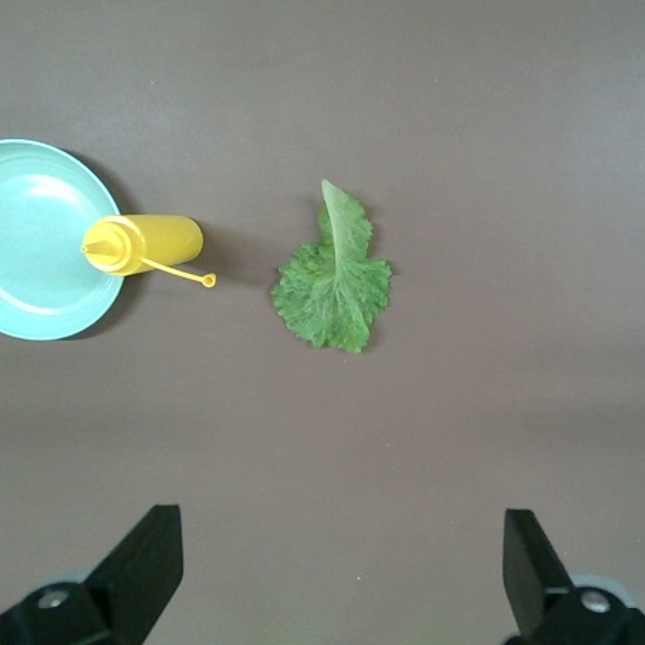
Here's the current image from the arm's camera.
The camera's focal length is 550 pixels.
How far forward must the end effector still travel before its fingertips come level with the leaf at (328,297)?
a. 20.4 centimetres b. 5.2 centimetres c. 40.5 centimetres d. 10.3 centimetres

c.

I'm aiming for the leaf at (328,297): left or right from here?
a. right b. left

b.

